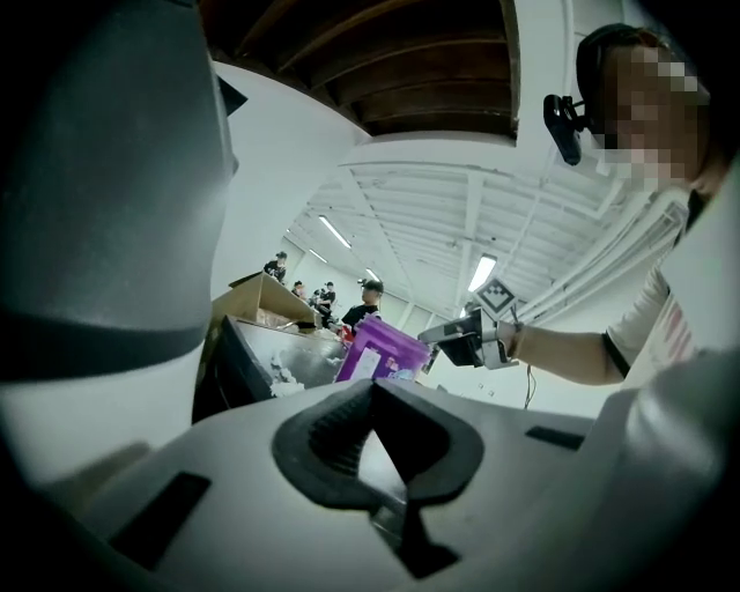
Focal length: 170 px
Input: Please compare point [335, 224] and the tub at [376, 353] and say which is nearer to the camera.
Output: tub at [376, 353]
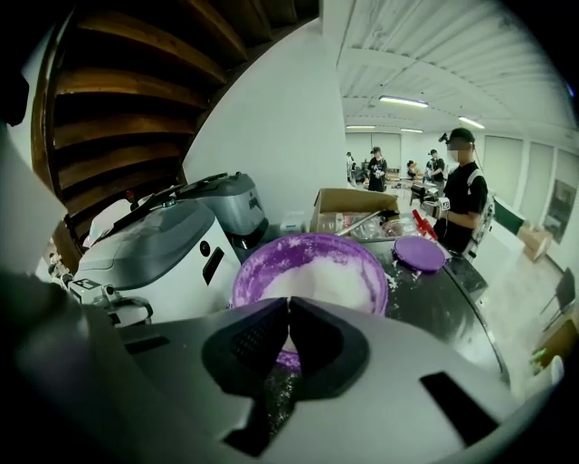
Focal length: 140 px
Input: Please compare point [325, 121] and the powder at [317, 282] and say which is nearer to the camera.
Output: powder at [317, 282]
